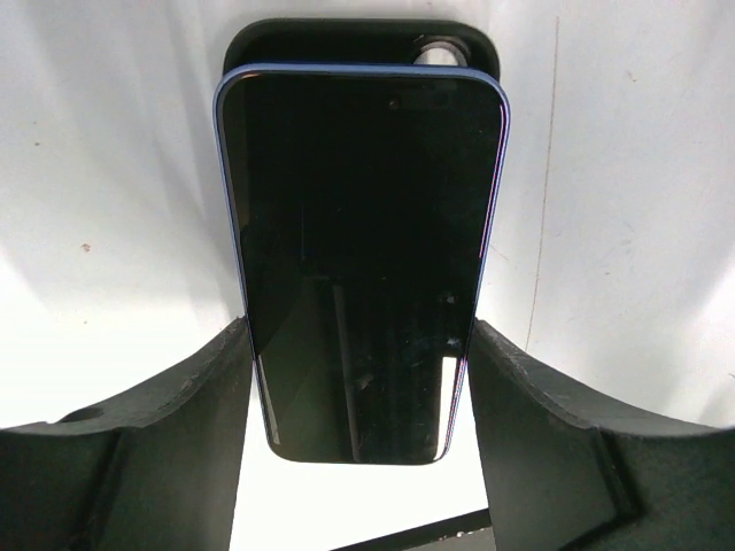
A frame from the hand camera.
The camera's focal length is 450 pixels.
Prompt: From this photo, how wide is the phone at (361, 169) in cm? Just the number.
Response: 6.9

Prompt: How far away from the viewer does the phone at (361, 169) sit in cm? Just the number.
Response: 11.4

